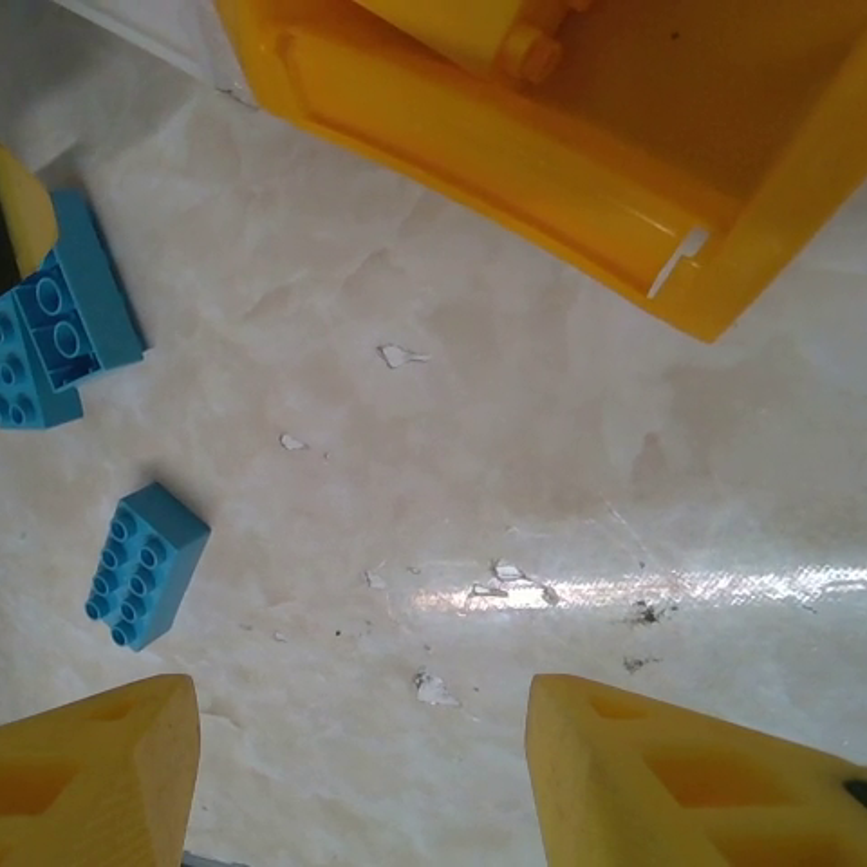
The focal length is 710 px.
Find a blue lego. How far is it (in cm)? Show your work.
Position in the image: (154, 542)
Edges: (103, 550), (187, 584)
Size in the image = √((187 - 103)² + (584 - 550)²) = 91 px
Real size ≈ 3.5 cm
Distance from the camera = focal length · real size / size in the image = 710 · 3.5 / 91 = 27.3 cm
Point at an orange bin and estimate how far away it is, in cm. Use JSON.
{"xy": [669, 143], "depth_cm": 15.6}
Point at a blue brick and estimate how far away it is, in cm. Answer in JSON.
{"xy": [22, 401], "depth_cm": 27.7}
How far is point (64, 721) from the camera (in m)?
0.076
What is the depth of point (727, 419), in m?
0.171
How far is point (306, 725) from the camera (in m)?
0.280
